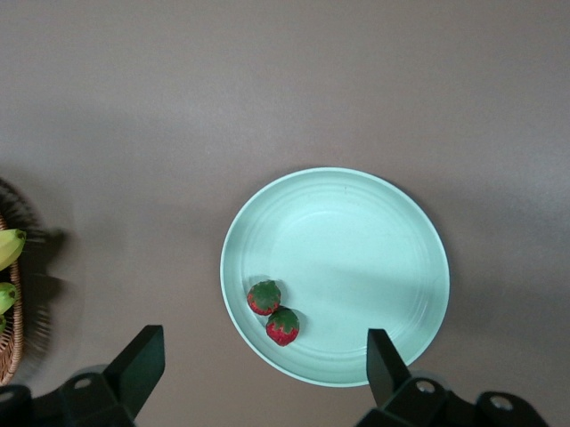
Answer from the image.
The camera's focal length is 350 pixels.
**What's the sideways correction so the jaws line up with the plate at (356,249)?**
7.2 centimeters right

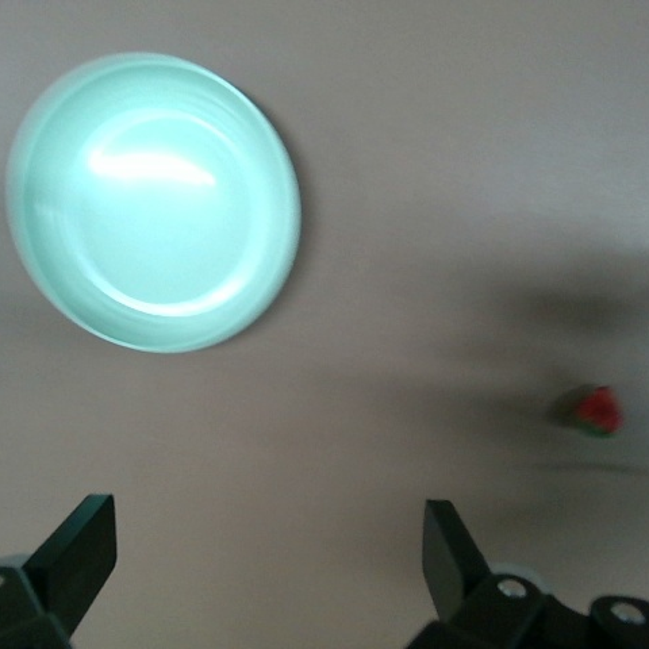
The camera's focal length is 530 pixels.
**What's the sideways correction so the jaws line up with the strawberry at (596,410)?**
23.0 centimeters right

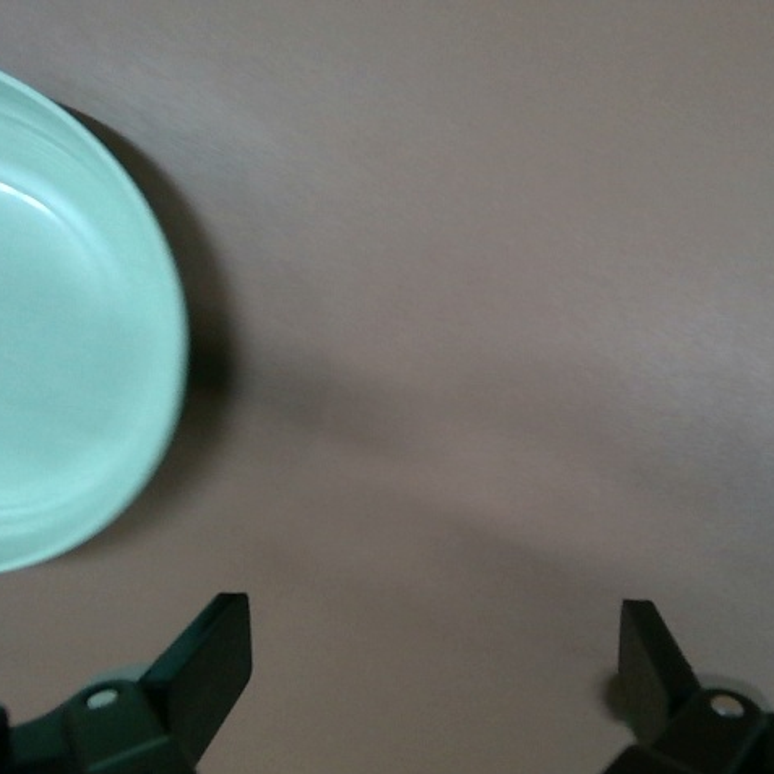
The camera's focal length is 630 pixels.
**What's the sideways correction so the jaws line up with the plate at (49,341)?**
16.4 centimeters left

